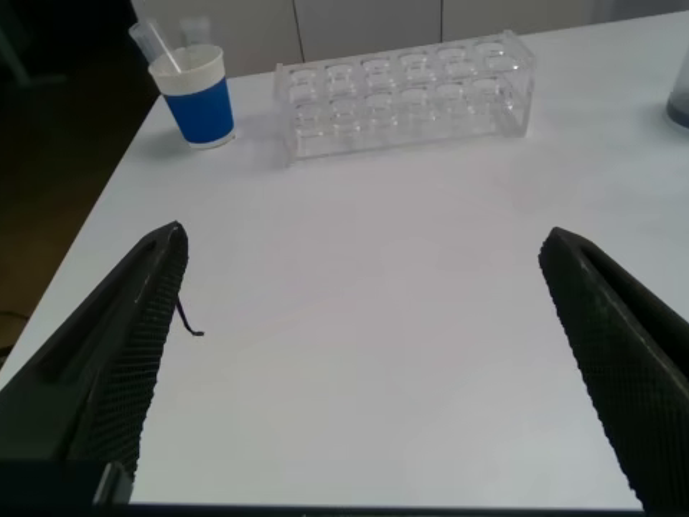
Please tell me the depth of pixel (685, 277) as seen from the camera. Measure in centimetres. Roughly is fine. Its depth is about 32 cm.
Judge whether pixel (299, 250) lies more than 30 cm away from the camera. yes
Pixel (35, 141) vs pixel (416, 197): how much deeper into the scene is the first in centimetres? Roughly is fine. 195 cm.
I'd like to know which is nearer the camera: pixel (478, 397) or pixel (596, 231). Pixel (478, 397), I think.
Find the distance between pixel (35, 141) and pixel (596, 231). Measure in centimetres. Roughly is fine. It comes to 278 cm.
